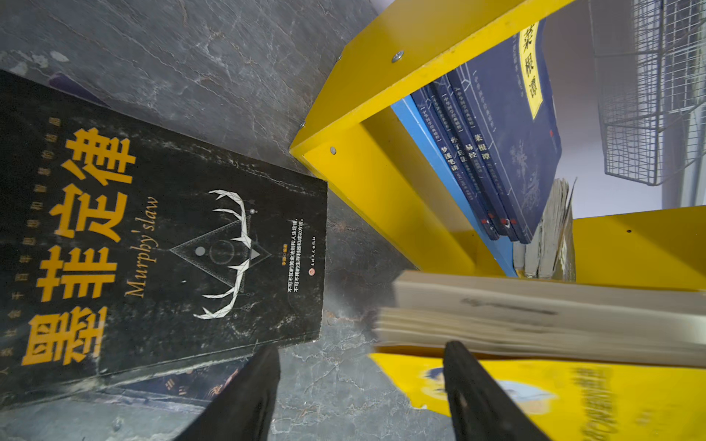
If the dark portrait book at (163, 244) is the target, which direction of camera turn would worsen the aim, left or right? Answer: right
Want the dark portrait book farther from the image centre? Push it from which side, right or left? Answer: right
